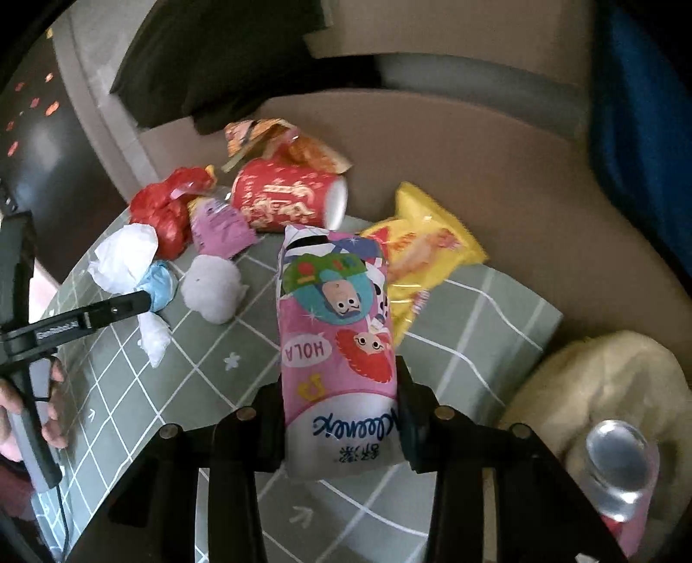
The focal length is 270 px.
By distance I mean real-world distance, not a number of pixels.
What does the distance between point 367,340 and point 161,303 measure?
19.9 cm

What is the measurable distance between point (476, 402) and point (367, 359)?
0.083 meters

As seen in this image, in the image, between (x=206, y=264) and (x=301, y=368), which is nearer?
(x=301, y=368)

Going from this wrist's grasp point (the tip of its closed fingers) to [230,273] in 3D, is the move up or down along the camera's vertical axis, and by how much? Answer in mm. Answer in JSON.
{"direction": "up", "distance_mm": 50}

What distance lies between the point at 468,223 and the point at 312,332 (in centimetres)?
13.9

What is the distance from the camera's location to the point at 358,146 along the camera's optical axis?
0.587ft

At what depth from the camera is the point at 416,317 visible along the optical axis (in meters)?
0.162

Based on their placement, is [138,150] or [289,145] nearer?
[289,145]

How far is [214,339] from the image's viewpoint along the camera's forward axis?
0.175 m

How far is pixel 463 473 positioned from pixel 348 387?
4.7cm

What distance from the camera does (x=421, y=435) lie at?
70 mm

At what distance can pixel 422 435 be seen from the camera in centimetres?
7.0

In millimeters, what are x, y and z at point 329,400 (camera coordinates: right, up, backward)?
(-4, -36, -83)

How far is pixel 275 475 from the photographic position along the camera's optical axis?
116 mm

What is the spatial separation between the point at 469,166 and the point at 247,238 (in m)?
0.173

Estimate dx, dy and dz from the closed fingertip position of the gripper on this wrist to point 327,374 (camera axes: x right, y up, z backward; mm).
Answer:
(-6, 9, 42)

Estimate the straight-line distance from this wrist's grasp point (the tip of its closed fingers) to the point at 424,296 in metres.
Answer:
0.066

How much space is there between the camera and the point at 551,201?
0.371 feet

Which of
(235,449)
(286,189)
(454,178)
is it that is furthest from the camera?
(286,189)

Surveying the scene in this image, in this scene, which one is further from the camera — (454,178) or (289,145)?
(289,145)

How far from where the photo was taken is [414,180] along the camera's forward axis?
0.173 metres

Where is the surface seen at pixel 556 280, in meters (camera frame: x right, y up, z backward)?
(0.151, 0.008, -0.143)

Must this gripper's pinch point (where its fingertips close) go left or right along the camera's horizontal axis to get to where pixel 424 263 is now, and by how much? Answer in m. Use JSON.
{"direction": "right", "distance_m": 0.051}

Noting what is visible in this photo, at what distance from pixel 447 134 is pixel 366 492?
20.4 cm

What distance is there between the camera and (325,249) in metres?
0.112

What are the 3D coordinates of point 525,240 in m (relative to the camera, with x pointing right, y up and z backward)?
(0.121, 0.035, -0.144)

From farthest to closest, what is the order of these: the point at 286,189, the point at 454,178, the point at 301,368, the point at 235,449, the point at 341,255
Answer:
1. the point at 286,189
2. the point at 454,178
3. the point at 341,255
4. the point at 301,368
5. the point at 235,449
